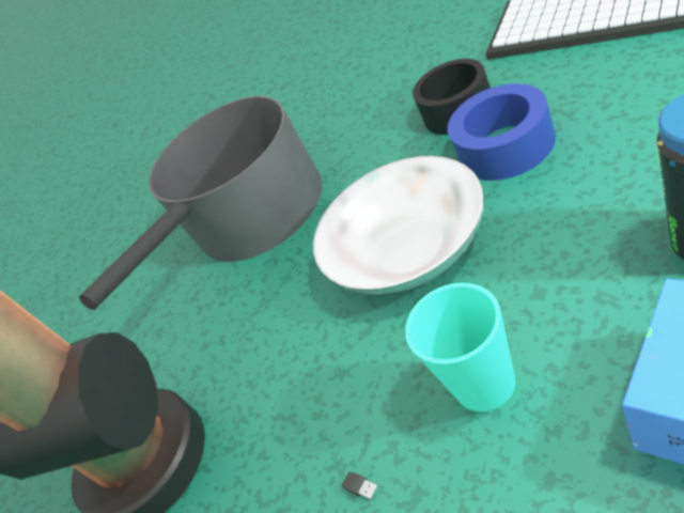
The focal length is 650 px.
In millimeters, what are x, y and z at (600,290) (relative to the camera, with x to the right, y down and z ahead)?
(231, 30, 580)

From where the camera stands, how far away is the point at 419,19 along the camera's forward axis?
3.525 ft

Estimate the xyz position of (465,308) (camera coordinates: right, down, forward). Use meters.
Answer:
(0.103, 0.043, 0.542)

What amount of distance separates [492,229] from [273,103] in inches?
13.64

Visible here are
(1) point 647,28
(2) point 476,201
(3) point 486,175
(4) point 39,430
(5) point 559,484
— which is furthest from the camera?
(1) point 647,28

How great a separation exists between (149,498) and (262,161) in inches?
15.05

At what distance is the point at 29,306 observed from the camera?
0.993 m

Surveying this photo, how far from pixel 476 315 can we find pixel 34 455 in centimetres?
39.5

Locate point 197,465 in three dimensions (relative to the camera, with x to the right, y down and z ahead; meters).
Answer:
(-0.142, 0.205, 0.635)

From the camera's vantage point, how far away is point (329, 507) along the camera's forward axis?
1.808 ft

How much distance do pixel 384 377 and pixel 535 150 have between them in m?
0.303

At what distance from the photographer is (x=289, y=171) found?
0.798m

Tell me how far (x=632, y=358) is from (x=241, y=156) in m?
0.618

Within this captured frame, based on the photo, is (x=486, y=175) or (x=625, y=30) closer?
(x=486, y=175)

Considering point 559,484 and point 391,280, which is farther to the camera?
point 391,280

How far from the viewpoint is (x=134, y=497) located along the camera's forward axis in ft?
1.980

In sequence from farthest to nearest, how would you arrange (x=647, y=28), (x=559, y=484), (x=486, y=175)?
(x=647, y=28) > (x=486, y=175) > (x=559, y=484)

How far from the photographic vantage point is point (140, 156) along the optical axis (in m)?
1.183

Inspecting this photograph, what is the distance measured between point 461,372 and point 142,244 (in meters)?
0.400

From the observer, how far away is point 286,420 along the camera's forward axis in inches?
24.91

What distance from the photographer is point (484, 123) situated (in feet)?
2.567

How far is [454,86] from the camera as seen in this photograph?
87.0cm
